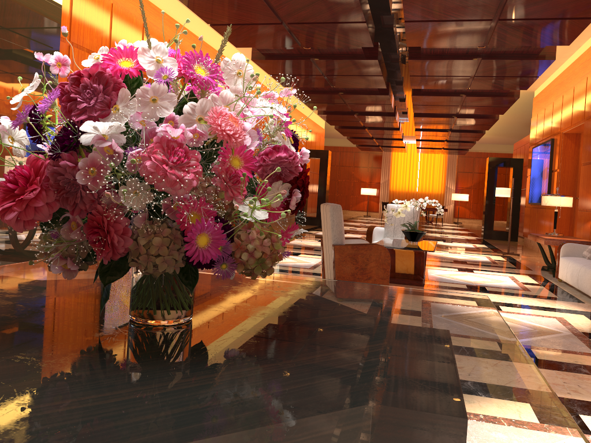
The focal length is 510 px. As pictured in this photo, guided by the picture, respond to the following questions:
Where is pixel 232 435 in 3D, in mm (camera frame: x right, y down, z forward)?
(-79, 293, 639)

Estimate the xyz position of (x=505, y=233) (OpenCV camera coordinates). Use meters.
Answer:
(6.32, 0.99, 15.40)

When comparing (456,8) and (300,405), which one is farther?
(456,8)

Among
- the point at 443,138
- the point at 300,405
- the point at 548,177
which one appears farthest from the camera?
the point at 443,138

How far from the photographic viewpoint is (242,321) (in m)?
1.19

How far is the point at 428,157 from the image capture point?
27.0m

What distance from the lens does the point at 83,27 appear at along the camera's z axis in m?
6.34

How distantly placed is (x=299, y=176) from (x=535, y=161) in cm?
1295

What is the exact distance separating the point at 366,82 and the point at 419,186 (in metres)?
18.0

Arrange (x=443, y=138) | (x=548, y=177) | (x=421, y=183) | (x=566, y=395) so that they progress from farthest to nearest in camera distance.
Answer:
1. (x=421, y=183)
2. (x=443, y=138)
3. (x=548, y=177)
4. (x=566, y=395)

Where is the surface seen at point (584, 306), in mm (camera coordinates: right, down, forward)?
(3182, 1163, 5634)

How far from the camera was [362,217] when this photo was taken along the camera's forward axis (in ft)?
84.1

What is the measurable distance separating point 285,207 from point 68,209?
0.43 metres

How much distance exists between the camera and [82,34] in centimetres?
633

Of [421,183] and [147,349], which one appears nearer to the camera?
[147,349]

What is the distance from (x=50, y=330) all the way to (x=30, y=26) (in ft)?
17.7

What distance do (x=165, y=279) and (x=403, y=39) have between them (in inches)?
384

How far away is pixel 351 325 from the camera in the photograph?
4.01 feet

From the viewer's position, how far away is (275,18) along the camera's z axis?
21.7ft

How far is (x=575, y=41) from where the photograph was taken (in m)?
9.50

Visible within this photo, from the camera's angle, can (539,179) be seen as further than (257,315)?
Yes

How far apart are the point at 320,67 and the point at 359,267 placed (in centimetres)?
506

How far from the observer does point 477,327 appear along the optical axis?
128 centimetres
